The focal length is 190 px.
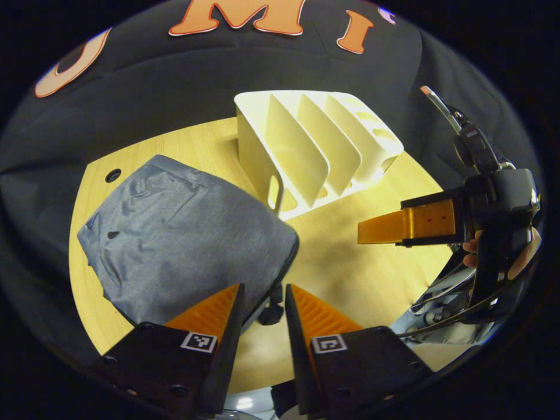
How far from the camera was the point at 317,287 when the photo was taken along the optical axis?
30.4cm

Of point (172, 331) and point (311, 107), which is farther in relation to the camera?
point (311, 107)

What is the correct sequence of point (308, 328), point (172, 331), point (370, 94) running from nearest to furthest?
point (172, 331) → point (308, 328) → point (370, 94)

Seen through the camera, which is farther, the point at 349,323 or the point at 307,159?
the point at 307,159

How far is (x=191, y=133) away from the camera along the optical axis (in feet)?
1.73

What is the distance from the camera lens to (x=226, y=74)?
39.2cm

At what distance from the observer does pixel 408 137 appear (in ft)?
2.82

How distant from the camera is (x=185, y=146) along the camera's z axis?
1.601ft

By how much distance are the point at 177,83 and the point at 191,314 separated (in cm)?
58.5

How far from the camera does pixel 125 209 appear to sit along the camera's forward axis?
0.905 ft

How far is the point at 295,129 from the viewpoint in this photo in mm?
336

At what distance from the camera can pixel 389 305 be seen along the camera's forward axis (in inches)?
11.64

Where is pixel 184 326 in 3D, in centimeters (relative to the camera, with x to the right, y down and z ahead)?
(-5.2, 7.5, 7.5)

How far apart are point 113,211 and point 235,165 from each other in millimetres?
329

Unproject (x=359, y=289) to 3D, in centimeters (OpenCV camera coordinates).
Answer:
(15.9, 17.2, 31.1)

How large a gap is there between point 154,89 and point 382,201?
2.363ft

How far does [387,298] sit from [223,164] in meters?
0.54

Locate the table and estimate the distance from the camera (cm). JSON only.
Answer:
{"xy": [357, 274], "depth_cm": 32.8}

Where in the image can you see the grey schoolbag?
[182, 251]
